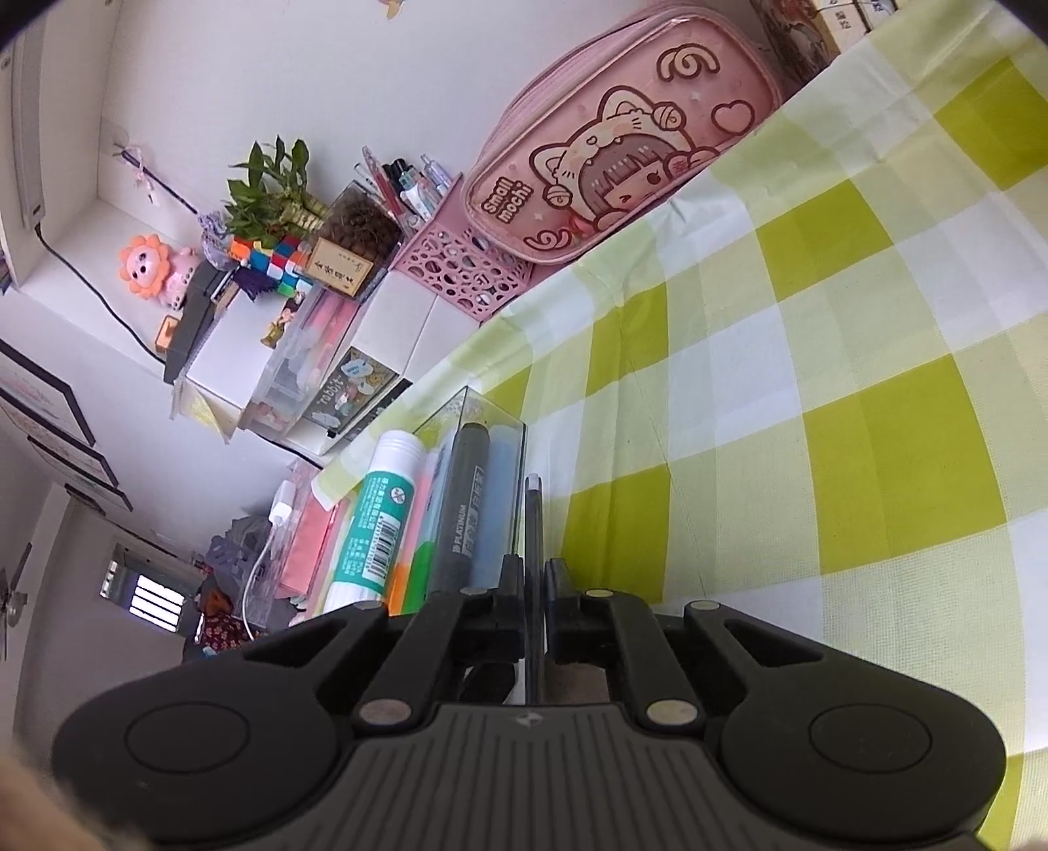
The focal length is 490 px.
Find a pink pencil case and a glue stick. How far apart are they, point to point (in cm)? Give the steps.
Pink pencil case: at (623, 119), depth ≈ 23.0 cm
Glue stick: at (387, 489), depth ≈ 25.2 cm
Offset across the image ≈ 24.9 cm
Depth offset = 25.2 - 23.0 = 2.2 cm
Straight-line distance = sqrt(offset across the image^2 + depth offset^2) = sqrt(24.9^2 + 2.2^2) = 25.0 cm
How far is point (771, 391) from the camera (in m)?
0.157
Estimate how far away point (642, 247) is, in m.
0.254
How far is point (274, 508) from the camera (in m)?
0.748
